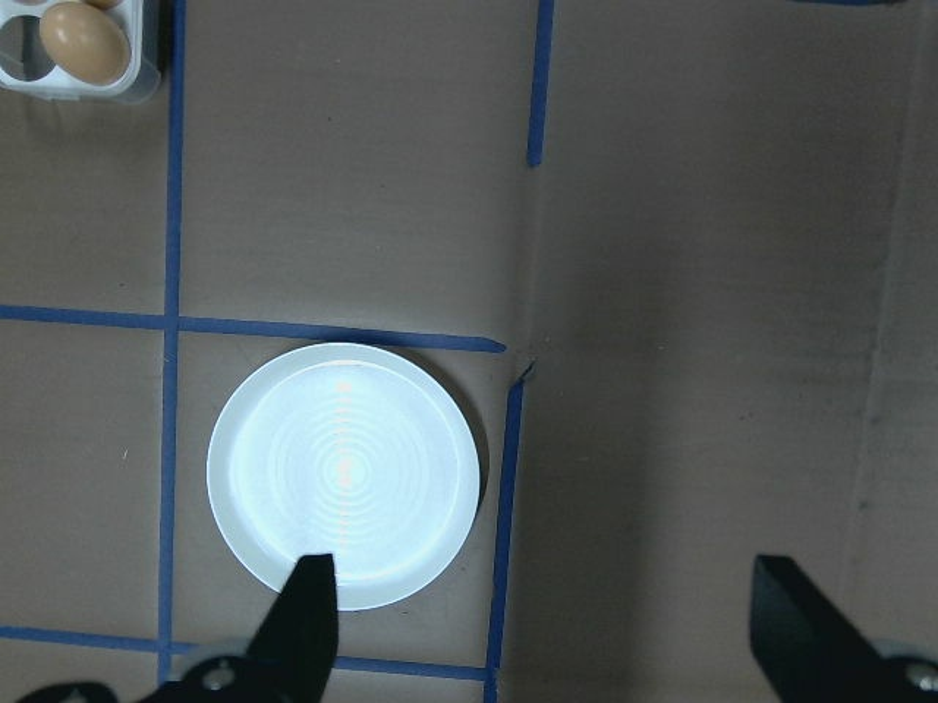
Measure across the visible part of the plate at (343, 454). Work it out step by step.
Real size ≈ 18.1 cm
Opposite edges: (213, 435), (473, 512)
Size in the image = sqrt((473 - 213)^2 + (512 - 435)^2) = 271 px
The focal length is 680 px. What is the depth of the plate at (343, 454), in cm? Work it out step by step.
Depth = focal length * real size / size in the image = 680 * 18.1 / 271 = 45.4 cm
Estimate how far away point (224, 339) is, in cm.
45.9
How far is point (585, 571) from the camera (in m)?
0.47
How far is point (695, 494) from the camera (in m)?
0.46
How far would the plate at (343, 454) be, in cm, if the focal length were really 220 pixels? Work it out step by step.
Depth = focal length * real size / size in the image = 220 * 18.1 / 271 = 14.7 cm
